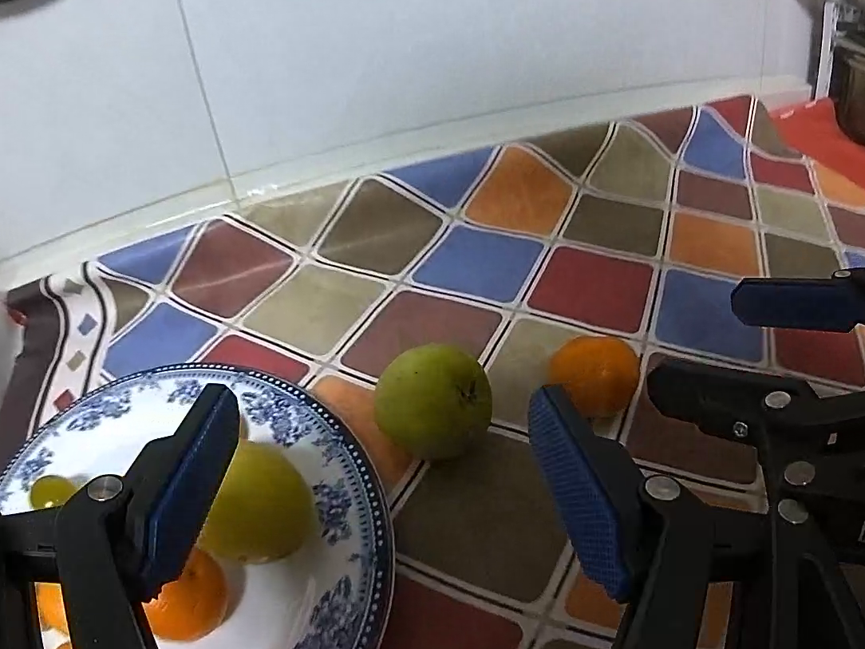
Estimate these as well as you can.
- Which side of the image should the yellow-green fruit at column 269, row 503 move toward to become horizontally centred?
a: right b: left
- a
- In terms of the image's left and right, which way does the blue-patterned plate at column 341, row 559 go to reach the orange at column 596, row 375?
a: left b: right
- b
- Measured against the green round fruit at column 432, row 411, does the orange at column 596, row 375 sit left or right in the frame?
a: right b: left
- a
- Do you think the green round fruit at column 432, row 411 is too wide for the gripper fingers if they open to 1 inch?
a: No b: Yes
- b
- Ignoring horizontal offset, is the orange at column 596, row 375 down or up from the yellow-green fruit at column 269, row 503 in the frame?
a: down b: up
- b
